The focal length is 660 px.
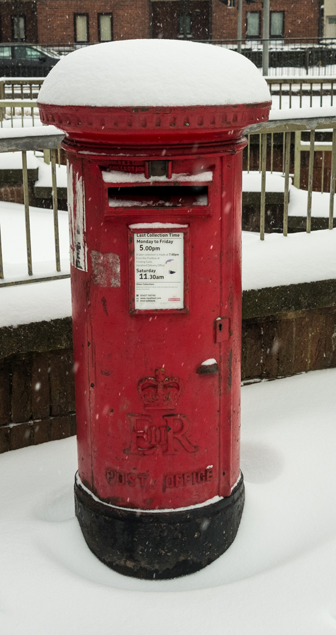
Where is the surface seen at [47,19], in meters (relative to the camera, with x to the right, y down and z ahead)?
(-5.79, -14.28, 31.78)

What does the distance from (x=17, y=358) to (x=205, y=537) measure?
1.32 meters

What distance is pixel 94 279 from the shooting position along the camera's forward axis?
2.47 meters

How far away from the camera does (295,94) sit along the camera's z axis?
17.5 metres

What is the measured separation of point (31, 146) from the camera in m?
3.27

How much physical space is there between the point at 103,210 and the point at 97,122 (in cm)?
32

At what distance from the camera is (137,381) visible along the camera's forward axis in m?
2.51

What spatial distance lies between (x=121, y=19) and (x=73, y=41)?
2513 millimetres

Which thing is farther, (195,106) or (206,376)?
(206,376)

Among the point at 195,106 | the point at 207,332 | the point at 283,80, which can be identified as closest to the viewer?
the point at 195,106

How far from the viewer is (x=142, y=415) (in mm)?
2531

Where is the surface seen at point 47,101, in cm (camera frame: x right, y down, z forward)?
(-42, -76, 232)

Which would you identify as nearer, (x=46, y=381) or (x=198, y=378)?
(x=198, y=378)

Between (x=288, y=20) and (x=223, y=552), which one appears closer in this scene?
(x=223, y=552)

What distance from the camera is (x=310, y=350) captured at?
4188 mm

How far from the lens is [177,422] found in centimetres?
255

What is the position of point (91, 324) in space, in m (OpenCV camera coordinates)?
(-0.29, 0.02, 2.54)

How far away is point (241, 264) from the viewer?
2648mm

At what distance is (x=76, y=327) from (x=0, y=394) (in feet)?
3.05

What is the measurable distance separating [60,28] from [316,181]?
2433 cm

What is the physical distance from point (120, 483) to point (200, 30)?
112 feet

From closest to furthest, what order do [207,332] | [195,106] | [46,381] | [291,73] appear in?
[195,106] → [207,332] → [46,381] → [291,73]

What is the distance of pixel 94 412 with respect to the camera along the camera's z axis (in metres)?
2.64
